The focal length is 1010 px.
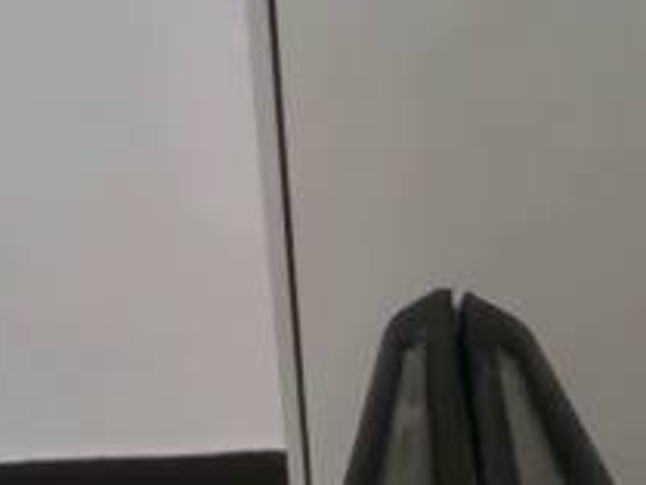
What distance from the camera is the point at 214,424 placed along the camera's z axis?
0.75 metres

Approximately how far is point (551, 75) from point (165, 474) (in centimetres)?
47.5

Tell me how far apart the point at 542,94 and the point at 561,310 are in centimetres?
10.5

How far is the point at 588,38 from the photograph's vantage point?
41.0cm

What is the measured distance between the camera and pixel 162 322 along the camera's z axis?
72.0 cm

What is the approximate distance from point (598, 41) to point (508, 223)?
85 mm

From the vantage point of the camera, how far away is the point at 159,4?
25.14 inches

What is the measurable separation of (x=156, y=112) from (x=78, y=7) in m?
0.08

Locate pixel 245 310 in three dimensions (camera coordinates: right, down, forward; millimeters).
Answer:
(-54, 50, 716)

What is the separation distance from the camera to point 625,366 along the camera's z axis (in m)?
0.48

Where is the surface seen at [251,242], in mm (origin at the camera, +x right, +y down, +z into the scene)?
(-47, 2, 695)

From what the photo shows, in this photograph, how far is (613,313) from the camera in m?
0.47

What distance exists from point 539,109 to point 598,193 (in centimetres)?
4.8

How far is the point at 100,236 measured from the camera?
69.6 cm

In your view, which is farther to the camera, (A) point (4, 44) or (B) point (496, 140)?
(A) point (4, 44)

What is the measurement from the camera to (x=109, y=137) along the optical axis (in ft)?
2.20

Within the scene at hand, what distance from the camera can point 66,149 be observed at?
67.3 centimetres

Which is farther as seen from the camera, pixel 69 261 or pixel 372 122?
pixel 69 261

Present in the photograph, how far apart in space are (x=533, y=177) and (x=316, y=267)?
102 mm

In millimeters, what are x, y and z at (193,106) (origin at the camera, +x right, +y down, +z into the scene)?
(-81, -84, 660)

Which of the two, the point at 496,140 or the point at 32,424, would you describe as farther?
the point at 32,424
